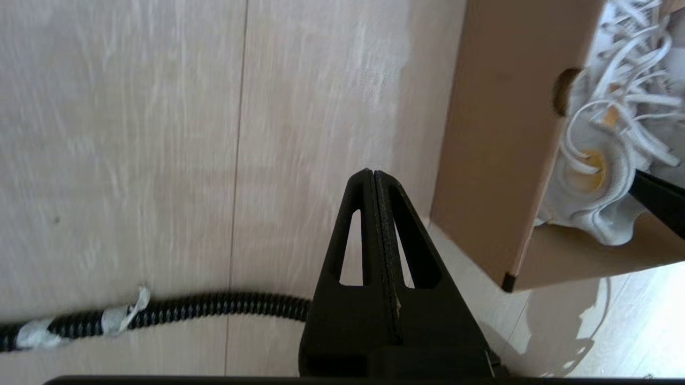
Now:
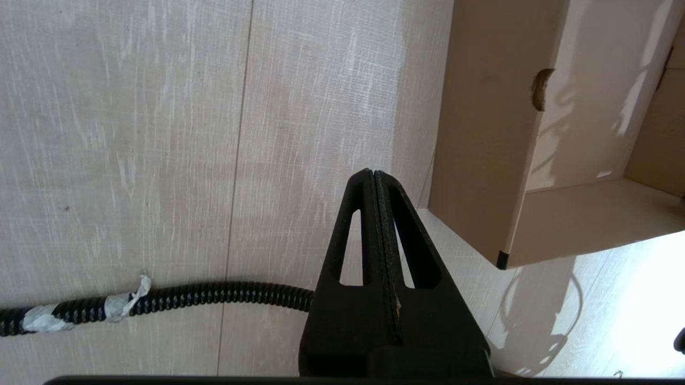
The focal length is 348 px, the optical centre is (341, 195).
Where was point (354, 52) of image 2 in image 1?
[362, 42]
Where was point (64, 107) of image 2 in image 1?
[47, 112]
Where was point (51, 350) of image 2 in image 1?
[50, 365]
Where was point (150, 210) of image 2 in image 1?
[145, 219]
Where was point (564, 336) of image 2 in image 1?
[590, 339]
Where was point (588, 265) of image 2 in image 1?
hidden
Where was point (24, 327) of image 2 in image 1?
[19, 344]
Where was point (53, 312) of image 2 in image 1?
[49, 327]
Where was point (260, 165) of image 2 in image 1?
[262, 169]
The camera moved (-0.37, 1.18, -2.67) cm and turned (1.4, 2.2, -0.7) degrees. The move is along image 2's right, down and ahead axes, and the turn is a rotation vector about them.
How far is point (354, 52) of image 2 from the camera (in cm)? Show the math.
Match in image 1: (362, 42)
Lens distortion: small
Without the rotation = (362, 42) rotated by (-1.4, -2.2, 0.7) degrees = (350, 52)
Disparity in x = 350 - 354 = -4 px, too small to triangulate
Estimated depth ≈ 30.7 cm
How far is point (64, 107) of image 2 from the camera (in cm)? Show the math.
Match in image 1: (47, 112)
Lens distortion: small
Without the rotation = (47, 112) rotated by (-1.4, -2.2, 0.7) degrees = (26, 115)
Disparity in x = 26 - 64 = -38 px
Pixels from centre = 26 - 341 = -315 px
Depth = (focal length · move right - pixels from centre · move ahead) / disparity = (348 · (-0.37) - (-315) · (-2.67)) / (-38) = (-128.76 - 841.05) / (-38) = -969.81 / (-38) = 25.5 cm
